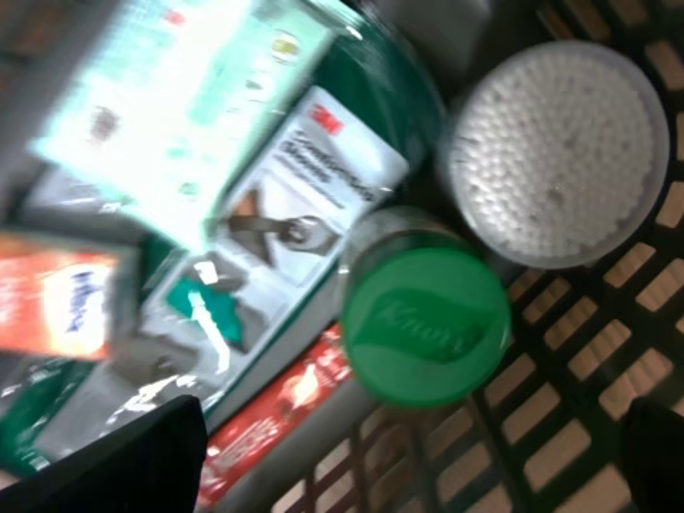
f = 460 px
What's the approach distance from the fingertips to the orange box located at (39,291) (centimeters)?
About 9.7 centimeters, forward only.
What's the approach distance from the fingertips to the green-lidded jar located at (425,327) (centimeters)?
About 7.0 centimeters, forward only.
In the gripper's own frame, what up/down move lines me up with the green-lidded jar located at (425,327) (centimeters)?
Go 2.5 centimeters down.
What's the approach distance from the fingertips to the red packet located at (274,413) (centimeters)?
About 12.2 centimeters, forward only.
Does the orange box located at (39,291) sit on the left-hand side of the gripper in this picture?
yes
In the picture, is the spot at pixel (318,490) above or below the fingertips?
The spot at pixel (318,490) appears below the fingertips in the picture.
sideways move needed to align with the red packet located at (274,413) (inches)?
That's 3.0 inches to the left.
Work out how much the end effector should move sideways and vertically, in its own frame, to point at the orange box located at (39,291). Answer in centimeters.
Move the gripper 15.8 centimeters to the left and 2.7 centimeters down.
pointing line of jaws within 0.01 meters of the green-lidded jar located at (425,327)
no
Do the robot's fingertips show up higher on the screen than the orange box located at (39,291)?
No.
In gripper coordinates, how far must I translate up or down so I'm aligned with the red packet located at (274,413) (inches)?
Move 4.7 inches down.
